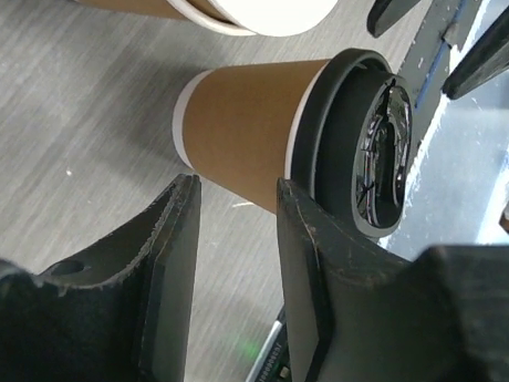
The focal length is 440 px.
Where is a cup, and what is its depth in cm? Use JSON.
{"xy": [323, 124], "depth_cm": 16.1}
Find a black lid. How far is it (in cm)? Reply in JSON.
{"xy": [352, 143], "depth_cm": 15.9}
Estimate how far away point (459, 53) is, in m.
0.536
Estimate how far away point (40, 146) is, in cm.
18.5
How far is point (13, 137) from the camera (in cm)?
17.7
